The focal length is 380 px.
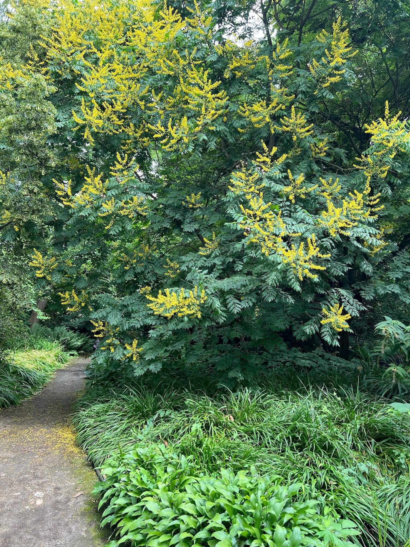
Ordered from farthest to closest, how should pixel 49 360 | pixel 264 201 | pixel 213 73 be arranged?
pixel 49 360 → pixel 213 73 → pixel 264 201

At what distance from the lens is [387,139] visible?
365 cm

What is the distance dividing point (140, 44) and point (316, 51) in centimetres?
205

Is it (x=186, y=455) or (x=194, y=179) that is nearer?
(x=186, y=455)

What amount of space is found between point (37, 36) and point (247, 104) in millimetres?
3071

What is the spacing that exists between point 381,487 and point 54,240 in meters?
4.54

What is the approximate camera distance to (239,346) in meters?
4.98

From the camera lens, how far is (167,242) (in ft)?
17.6

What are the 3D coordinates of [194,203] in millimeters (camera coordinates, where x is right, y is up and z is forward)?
(-130, 841, 4586)

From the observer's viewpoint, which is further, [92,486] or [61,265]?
[61,265]

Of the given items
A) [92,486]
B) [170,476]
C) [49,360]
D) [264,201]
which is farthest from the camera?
[49,360]

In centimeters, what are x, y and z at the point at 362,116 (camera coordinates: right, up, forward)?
(241, 240, 581)

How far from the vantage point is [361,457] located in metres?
3.11

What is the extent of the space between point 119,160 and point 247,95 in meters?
1.87

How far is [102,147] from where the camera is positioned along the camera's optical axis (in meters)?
4.96

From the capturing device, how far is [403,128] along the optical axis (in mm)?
3674

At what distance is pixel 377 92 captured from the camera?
5.75 m

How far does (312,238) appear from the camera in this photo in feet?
10.9

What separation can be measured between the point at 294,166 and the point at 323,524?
11.1 feet

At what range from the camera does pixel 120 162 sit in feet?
14.5

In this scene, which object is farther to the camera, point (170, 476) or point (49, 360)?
point (49, 360)

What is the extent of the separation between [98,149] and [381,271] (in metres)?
3.89

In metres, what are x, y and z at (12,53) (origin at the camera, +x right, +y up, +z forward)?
(-2.64, 3.02, 5.21)
